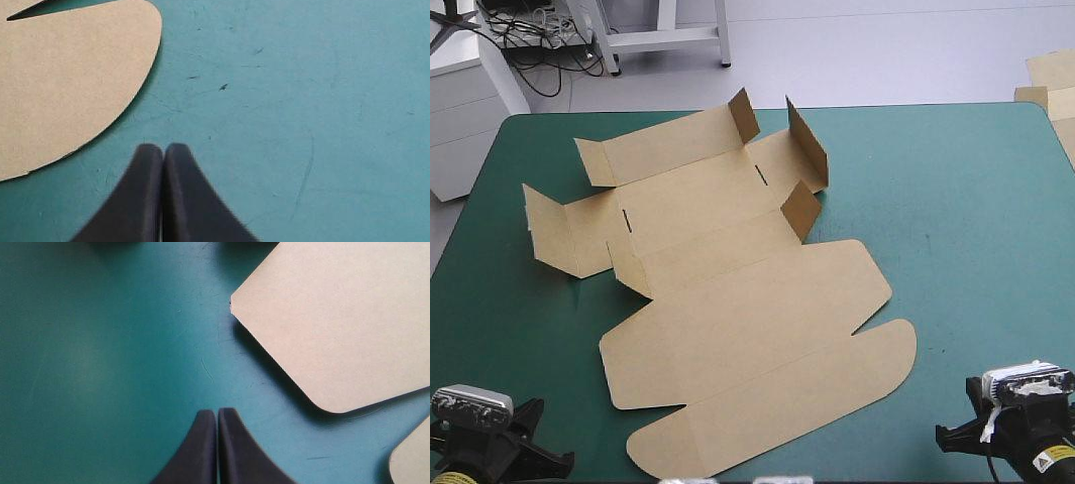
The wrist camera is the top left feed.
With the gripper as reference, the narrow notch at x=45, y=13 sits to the left.
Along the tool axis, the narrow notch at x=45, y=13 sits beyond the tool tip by 18.5 cm.
